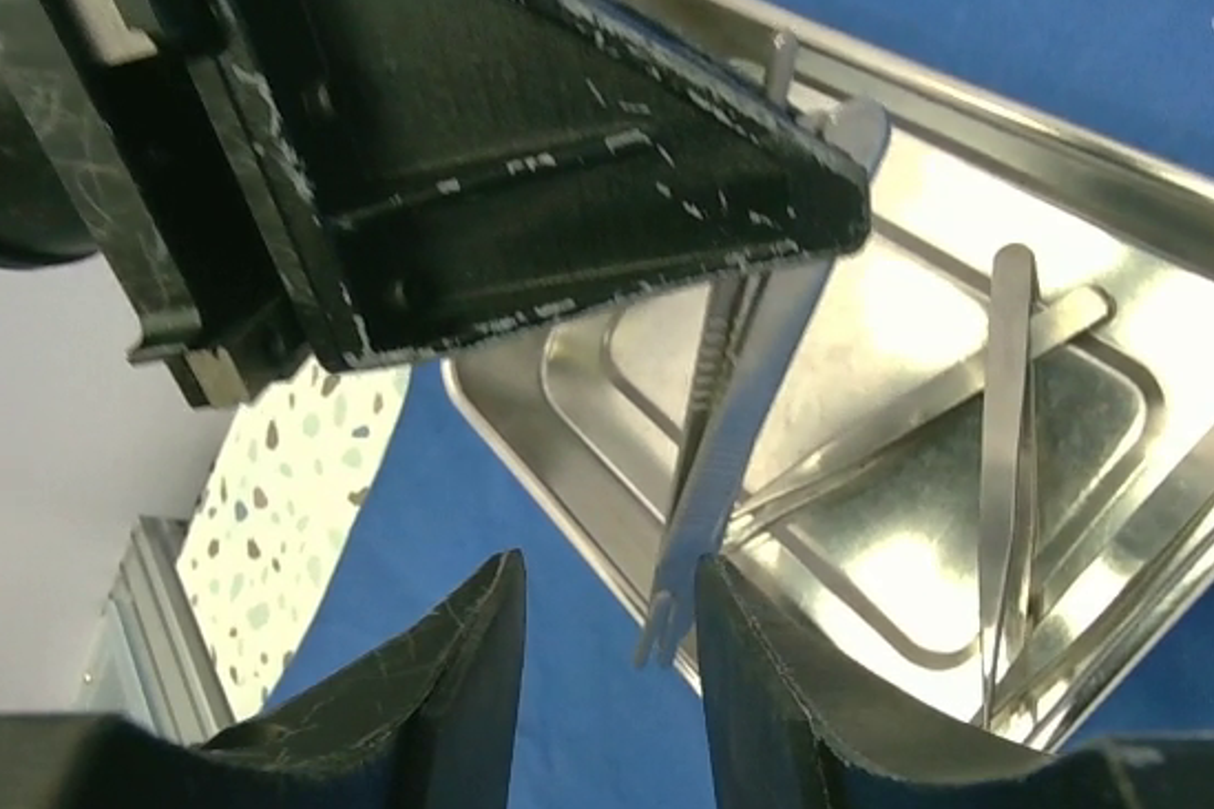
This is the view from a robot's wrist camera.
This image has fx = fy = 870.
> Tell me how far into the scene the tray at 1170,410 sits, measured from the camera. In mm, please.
Estimated at 198 millimetres.
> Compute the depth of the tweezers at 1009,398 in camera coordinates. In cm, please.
21.8 centimetres.
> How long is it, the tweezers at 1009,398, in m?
I'd guess 0.106 metres.
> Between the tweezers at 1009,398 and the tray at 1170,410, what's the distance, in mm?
Best guess: 35 millimetres.
